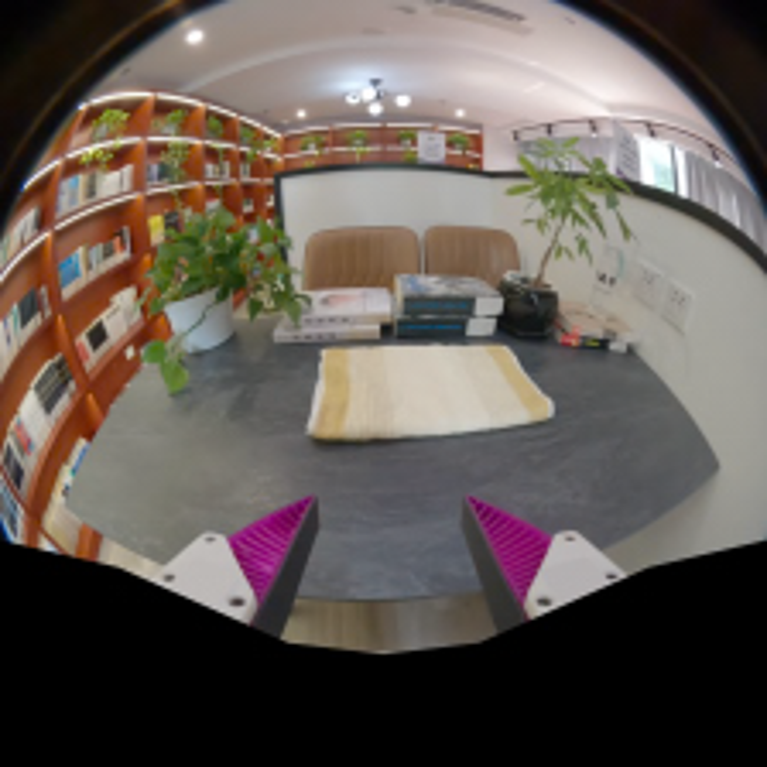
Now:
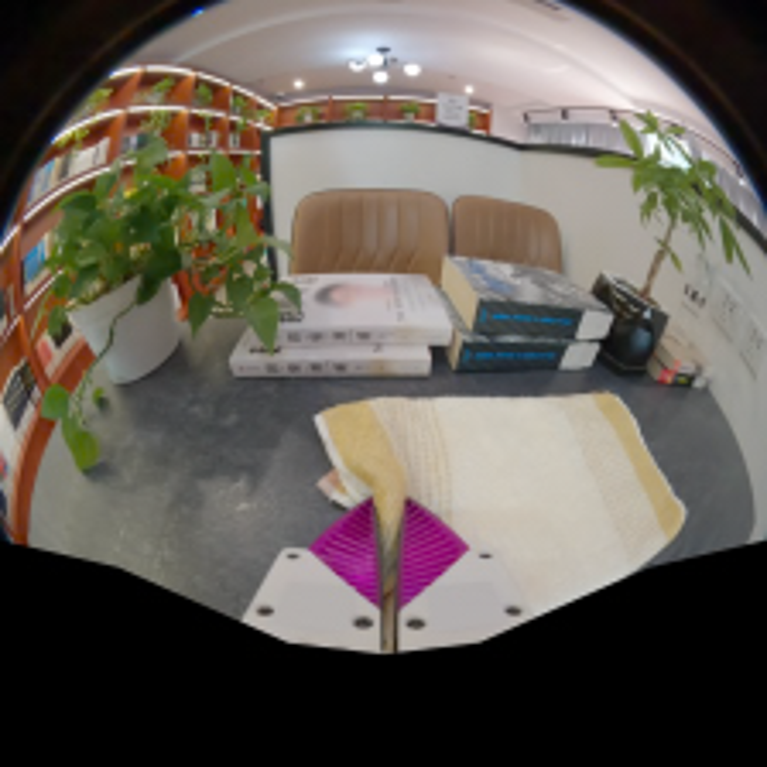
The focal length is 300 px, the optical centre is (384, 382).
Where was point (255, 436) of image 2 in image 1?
[287, 365]
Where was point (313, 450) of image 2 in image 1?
[316, 369]
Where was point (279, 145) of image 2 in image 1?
[288, 185]
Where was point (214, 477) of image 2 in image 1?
[265, 382]
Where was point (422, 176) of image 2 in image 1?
[408, 208]
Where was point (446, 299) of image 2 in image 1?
[393, 299]
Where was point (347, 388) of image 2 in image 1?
[334, 345]
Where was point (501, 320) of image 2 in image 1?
[418, 307]
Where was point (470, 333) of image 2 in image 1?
[401, 315]
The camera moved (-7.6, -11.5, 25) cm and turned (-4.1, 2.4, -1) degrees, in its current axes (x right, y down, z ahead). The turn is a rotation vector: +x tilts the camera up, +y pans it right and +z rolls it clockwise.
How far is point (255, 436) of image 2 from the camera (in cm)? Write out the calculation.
Same point in image 1: (287, 365)
Lens distortion: too large to triangulate
Depth ~ 24.3 cm
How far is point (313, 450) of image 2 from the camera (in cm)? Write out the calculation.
Same point in image 1: (316, 369)
Lens distortion: small
Corrected for the turn = (316, 369) rotated by (4.1, -2.4, 1) degrees = (303, 346)
Parallax in y = 346 - 450 = -104 px
Pixels from centre = 346 - 382 = -36 px
Depth = (focal length * move down - pixels from centre * move ahead) / parallax = (300 * (-11.5) - (-36) * 25) / (-104) = (-3450 - (-900)) / (-104) = -2550 / (-104) = 24.5 cm
